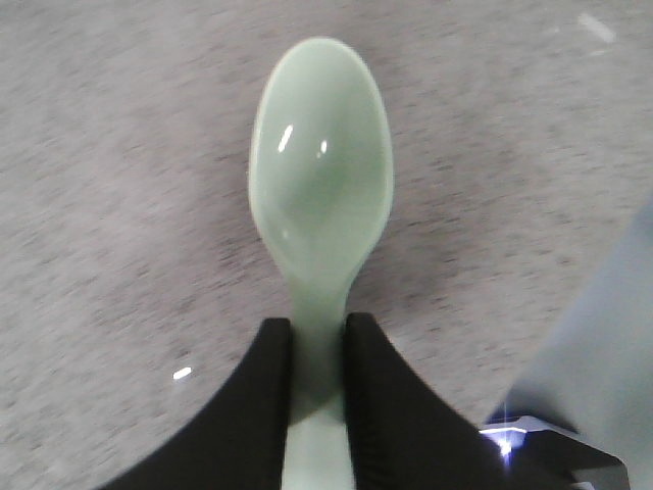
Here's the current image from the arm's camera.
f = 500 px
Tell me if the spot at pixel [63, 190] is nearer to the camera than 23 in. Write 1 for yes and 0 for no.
1
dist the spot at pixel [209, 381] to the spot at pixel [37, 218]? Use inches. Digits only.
4.8
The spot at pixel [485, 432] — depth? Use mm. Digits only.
262
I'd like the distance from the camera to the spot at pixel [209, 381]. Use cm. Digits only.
25.4
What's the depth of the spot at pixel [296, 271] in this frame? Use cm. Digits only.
12.8
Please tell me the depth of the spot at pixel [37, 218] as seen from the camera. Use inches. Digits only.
10.3
